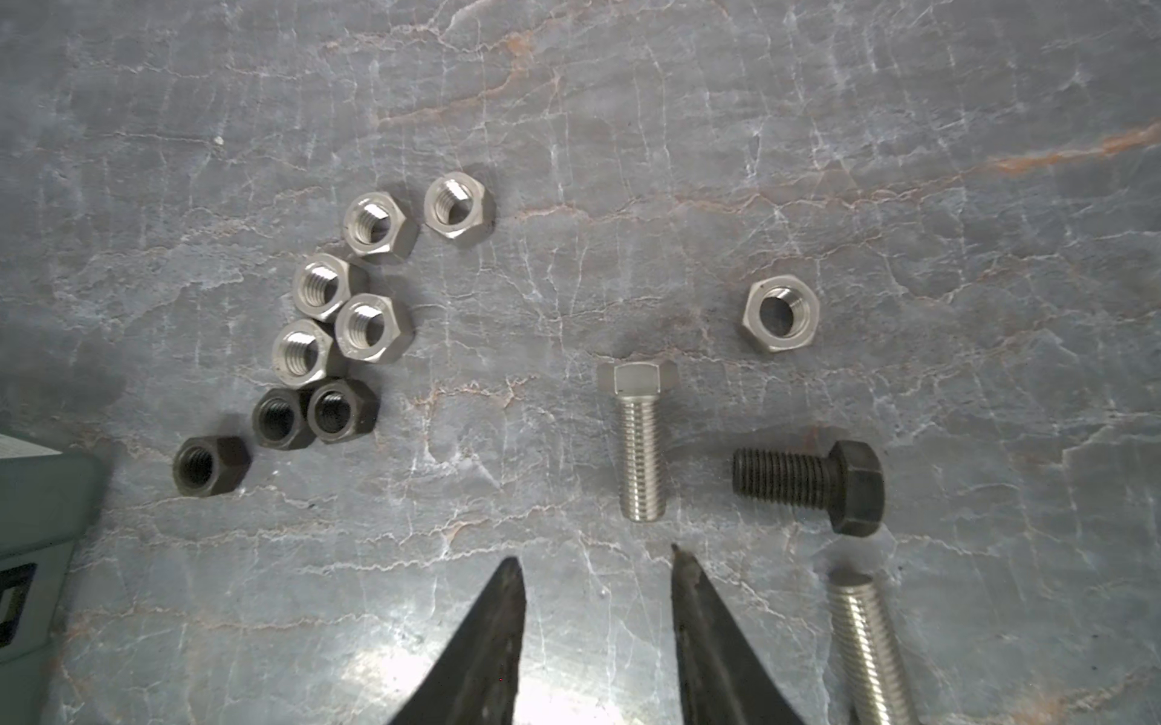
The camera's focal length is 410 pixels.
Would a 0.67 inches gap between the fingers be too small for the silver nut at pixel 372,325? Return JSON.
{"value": true}
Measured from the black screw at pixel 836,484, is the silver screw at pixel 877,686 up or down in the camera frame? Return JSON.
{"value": "down"}
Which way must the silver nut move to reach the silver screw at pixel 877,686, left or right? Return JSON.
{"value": "right"}
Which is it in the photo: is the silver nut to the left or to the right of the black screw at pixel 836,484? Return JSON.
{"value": "left"}
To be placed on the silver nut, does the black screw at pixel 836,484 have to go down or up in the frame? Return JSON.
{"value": "up"}
